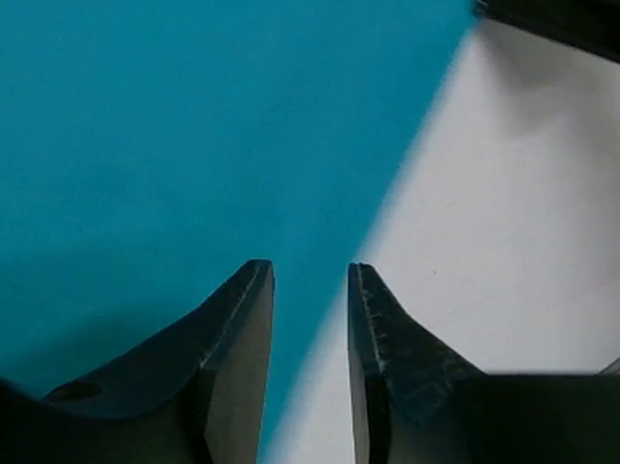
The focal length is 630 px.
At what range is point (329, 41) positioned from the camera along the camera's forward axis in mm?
247

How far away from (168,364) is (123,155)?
0.423 feet

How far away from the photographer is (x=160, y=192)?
0.694 feet

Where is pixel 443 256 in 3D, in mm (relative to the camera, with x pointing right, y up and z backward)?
(66, -12, -309)

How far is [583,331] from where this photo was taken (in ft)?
1.33

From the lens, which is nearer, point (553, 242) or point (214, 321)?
point (214, 321)

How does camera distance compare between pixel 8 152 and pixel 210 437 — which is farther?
pixel 8 152

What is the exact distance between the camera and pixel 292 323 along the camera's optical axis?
0.831 feet

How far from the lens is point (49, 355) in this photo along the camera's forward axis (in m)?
0.20

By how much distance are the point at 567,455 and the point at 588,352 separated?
1.391 feet

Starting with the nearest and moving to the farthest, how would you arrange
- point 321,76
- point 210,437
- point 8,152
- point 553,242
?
point 210,437 → point 8,152 → point 321,76 → point 553,242

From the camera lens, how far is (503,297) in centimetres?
34.4

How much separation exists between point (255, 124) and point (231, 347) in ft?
0.47

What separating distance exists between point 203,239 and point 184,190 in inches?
0.74

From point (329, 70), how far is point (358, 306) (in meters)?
0.16

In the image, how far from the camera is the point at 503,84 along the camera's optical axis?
1.059 ft

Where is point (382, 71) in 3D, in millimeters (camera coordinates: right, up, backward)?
(31, 68, -266)

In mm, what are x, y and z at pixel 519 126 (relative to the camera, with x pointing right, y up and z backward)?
(113, 57, -336)

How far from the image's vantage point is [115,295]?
8.13 inches

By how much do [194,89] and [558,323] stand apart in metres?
0.28

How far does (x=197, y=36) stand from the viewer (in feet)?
0.70

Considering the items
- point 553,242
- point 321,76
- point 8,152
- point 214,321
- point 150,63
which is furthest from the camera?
point 553,242

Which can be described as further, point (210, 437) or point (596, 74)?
point (596, 74)
